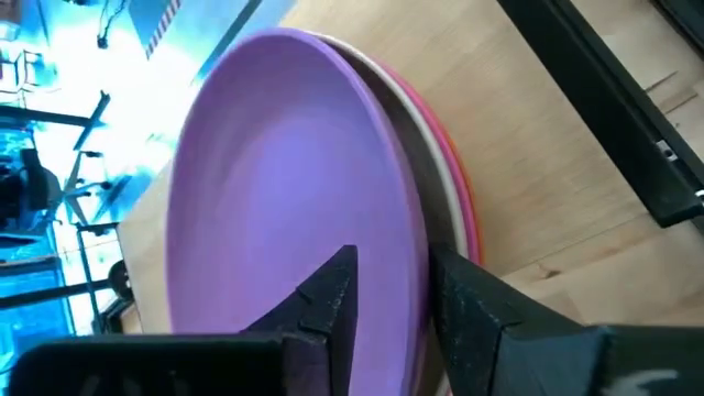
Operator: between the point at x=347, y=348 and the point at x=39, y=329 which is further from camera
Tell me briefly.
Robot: The point at x=39, y=329.
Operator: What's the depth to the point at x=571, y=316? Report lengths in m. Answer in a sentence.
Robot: The depth is 0.269 metres.
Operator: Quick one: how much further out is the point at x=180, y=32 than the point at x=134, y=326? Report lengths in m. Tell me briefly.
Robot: Close to 1.487 metres.
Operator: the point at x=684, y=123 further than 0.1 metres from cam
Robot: Yep
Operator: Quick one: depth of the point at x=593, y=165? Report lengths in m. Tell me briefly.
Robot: 0.136 metres or so.
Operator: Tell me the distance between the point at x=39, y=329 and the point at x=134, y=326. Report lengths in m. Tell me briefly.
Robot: About 3.056 metres apart.
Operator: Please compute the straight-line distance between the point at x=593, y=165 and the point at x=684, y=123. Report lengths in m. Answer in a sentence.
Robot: The distance is about 0.158 metres.
